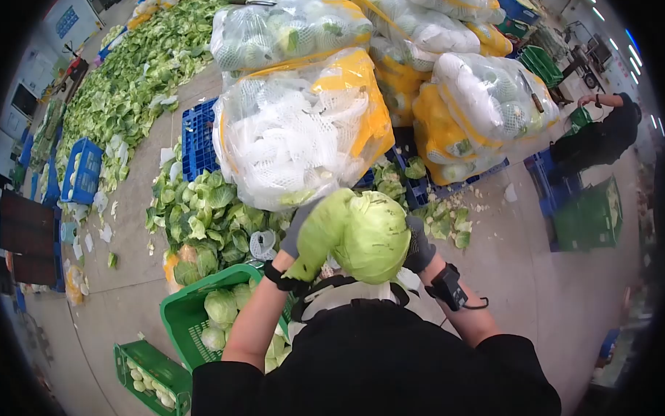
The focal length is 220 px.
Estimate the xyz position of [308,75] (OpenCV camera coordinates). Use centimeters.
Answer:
(-9.4, -51.5, 75.8)

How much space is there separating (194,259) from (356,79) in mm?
1198

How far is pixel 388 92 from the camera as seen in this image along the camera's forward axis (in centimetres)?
114.1

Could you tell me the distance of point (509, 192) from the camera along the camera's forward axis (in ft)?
5.208

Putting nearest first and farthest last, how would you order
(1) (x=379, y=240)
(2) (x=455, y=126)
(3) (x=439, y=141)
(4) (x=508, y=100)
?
(1) (x=379, y=240), (4) (x=508, y=100), (2) (x=455, y=126), (3) (x=439, y=141)

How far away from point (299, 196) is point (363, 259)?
0.503 metres

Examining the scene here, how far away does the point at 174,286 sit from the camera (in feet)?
3.221

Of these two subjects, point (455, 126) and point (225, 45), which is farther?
point (455, 126)

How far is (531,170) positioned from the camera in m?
1.609

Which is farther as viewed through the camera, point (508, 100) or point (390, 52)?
point (390, 52)

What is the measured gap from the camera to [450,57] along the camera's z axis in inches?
27.65

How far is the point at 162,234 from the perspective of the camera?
1.358m

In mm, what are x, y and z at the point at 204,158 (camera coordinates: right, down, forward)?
(-874, -333, 1319)

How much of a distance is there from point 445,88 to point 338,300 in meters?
0.980

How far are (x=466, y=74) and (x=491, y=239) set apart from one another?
4.383ft

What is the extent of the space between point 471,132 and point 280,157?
0.794 metres

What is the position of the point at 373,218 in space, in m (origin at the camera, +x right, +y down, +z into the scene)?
(0.052, 0.013, 0.282)

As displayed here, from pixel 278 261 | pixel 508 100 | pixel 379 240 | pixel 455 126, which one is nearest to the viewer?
pixel 379 240

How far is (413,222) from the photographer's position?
301mm

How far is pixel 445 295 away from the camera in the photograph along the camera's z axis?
0.292m

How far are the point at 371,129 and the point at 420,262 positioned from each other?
0.486 meters

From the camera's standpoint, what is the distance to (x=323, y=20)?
0.662 meters
